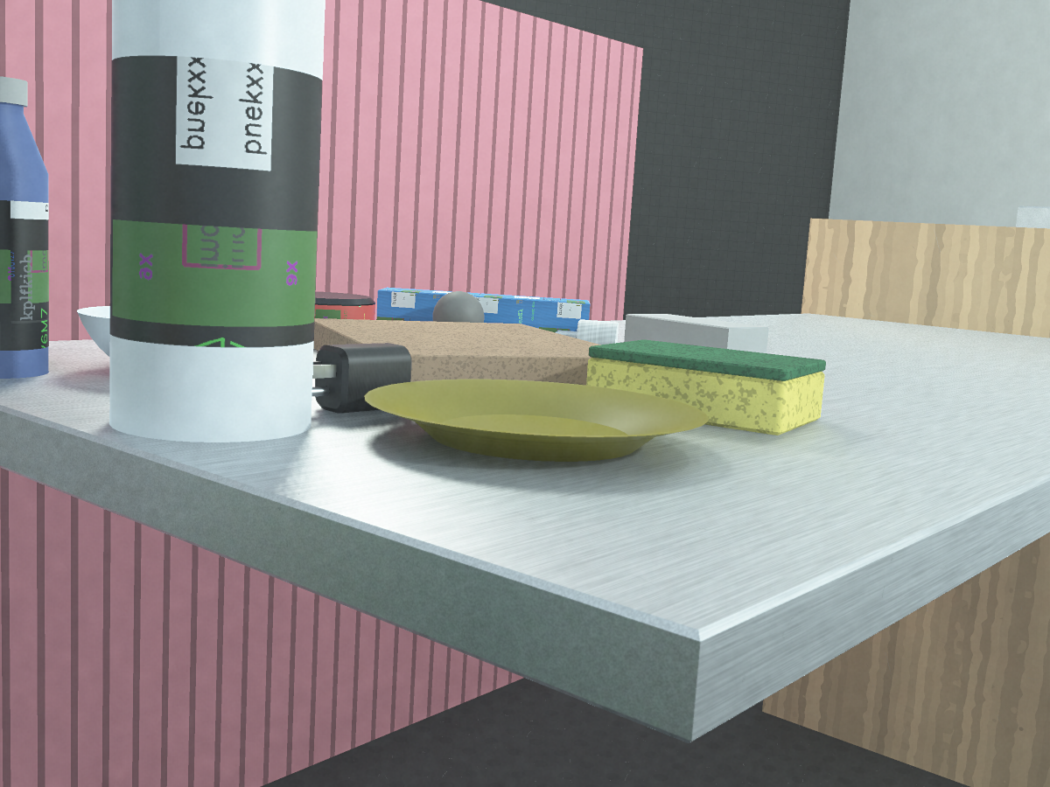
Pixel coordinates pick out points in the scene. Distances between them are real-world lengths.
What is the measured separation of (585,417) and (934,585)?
199 mm

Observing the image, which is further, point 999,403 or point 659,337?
point 659,337

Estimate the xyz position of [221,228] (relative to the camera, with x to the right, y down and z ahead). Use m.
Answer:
(-0.123, -0.067, 0.447)

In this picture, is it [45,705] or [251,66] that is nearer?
[251,66]

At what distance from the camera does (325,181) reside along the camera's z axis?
1.359 metres

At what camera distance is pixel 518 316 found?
933 mm

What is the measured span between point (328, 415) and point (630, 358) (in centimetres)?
16.7

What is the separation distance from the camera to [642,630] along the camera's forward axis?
0.924 feet

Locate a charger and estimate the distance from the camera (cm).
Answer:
[594, 331], 89.3 cm

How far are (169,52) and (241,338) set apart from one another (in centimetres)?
11.7

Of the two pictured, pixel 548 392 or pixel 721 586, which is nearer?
pixel 721 586

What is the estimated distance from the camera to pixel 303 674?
4.742 ft

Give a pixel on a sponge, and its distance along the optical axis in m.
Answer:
(717, 382), 0.573 m

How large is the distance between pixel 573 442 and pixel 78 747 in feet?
3.246

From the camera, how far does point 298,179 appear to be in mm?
466

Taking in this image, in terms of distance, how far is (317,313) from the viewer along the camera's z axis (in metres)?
0.838

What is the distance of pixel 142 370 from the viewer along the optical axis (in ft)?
1.500

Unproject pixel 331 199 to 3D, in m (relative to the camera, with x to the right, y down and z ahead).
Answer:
(-0.241, -0.241, 1.370)

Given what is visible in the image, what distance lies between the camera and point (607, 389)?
0.571 m
